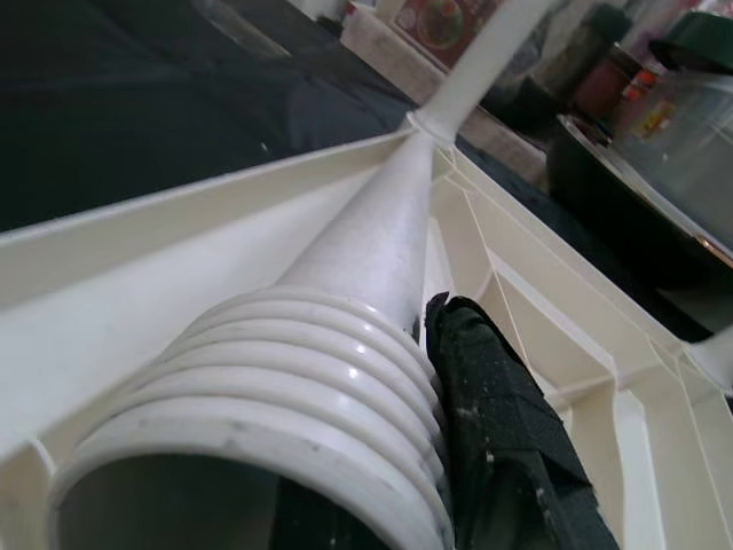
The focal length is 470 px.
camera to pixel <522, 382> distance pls 7.1 cm
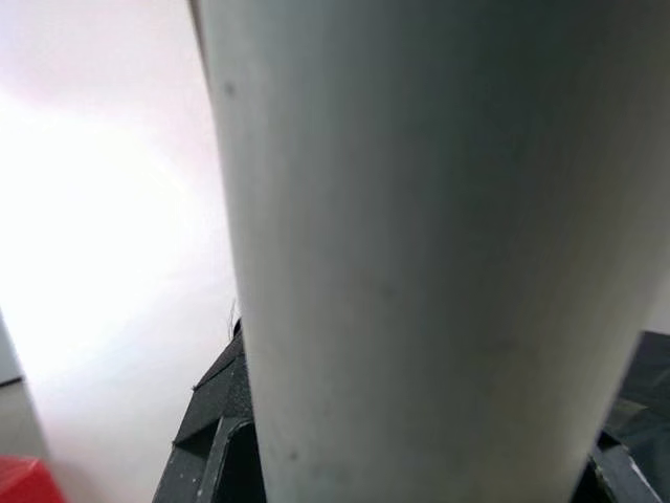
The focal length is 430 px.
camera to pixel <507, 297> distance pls 4.7 cm
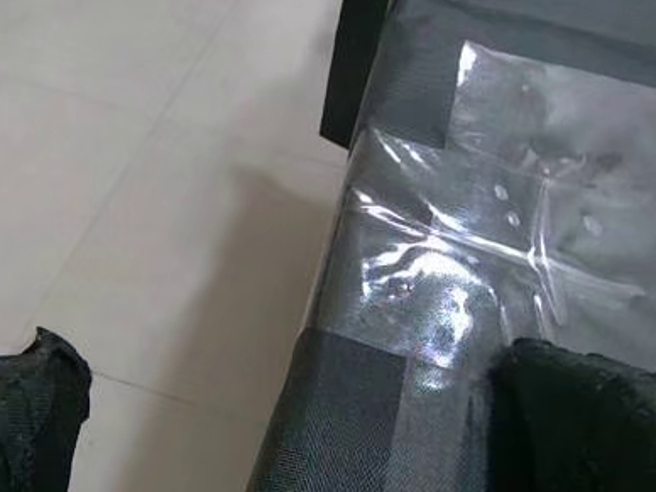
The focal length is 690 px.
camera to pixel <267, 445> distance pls 11.6 cm
